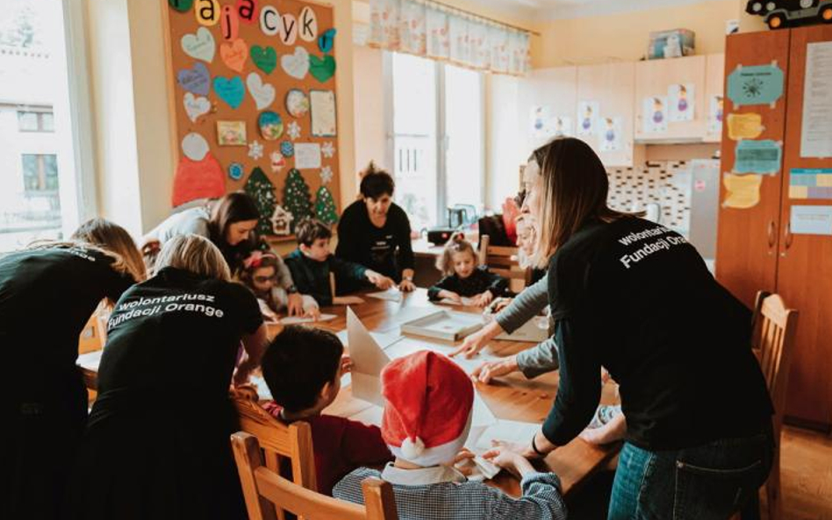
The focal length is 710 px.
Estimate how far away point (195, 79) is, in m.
3.266
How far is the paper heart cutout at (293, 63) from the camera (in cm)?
375.4
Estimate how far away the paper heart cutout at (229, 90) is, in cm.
341.8
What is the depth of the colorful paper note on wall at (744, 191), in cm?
337.7
